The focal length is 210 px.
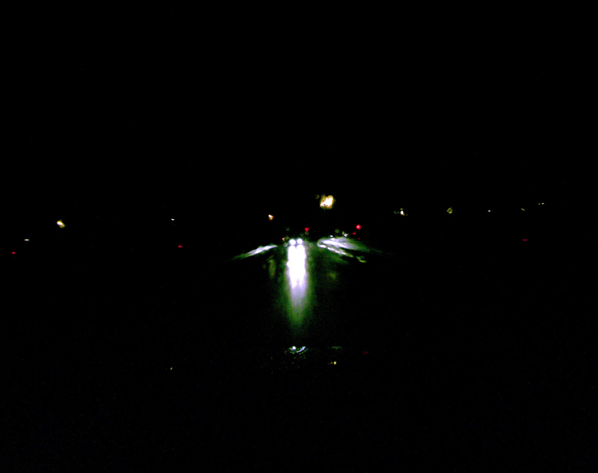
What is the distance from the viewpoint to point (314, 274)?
9.36 meters

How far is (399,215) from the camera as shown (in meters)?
60.5

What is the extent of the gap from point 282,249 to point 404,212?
4630 centimetres

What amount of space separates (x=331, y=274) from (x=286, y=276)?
1.94 metres

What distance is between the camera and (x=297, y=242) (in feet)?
125

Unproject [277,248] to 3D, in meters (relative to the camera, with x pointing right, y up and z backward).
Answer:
(-3.15, -1.42, -29.70)

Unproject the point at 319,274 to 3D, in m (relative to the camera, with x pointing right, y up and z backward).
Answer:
(0.85, -1.54, -9.11)

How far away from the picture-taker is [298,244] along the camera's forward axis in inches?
1504

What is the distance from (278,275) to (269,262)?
16.8 ft

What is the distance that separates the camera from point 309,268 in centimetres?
1104

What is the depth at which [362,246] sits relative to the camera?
12304 millimetres

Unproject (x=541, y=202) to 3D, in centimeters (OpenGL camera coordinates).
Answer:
(2817, 425, -2453)

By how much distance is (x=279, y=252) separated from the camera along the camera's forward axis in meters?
23.4

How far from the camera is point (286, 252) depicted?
903 inches

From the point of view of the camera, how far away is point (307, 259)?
15.2 m
